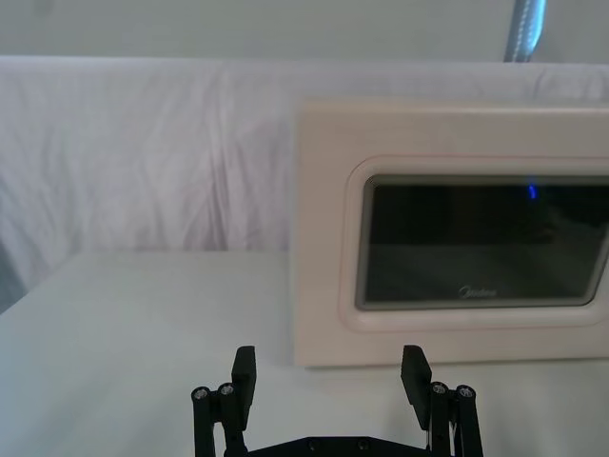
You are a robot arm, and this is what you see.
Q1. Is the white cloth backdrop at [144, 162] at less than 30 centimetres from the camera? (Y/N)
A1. N

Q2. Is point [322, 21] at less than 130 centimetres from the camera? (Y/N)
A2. Y

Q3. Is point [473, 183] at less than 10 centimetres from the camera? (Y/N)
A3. N

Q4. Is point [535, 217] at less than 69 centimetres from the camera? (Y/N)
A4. Y

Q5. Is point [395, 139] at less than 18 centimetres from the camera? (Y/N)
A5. N

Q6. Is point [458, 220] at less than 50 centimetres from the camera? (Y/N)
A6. Y

